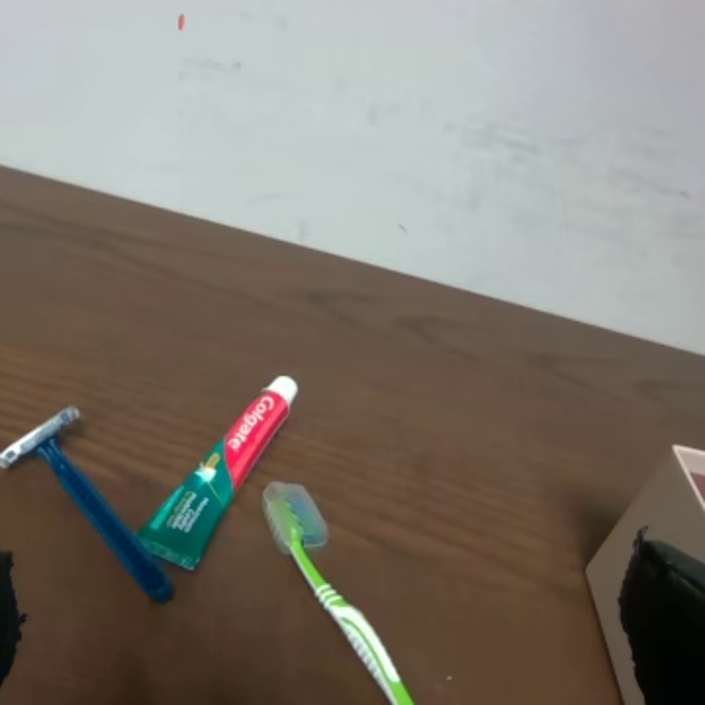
From the viewpoint of someone looking back toward the camera, is the toothpaste tube near (175,535) left of the green toothbrush near (292,512)? Answer: no
Which gripper side, right or left, should face the blue razor near (40,441) for a sideways push, as the camera sees it? Answer: left
To give the blue razor near (40,441) more sideways clearance from the toothpaste tube near (175,535), which way should the blue razor near (40,441) be slid in the image, right or left? Answer: left
